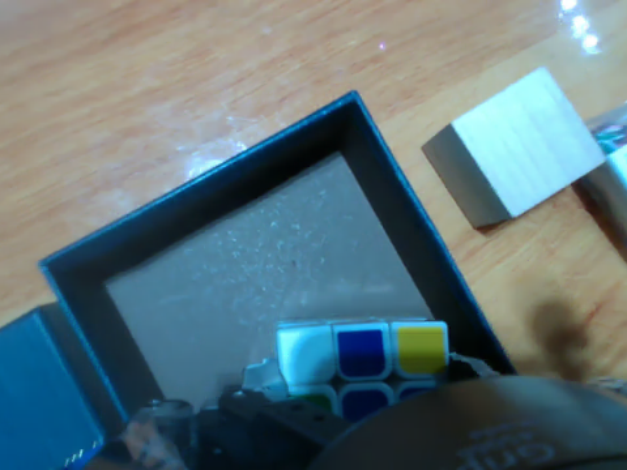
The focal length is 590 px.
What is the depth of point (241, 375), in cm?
29.7
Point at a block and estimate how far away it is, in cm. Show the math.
Location: (512, 152)
Edge pixels: (482, 103), (543, 200)
Apparent size = sqrt((543 - 482)**2 + (200 - 103)**2) = 115 px
Actual size ~ 4.9 cm
Depth = focal length * actual size / apparent size = 590 * 4.9 / 115 = 25.1 cm
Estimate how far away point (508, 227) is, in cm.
30.5
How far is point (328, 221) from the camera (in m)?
0.305
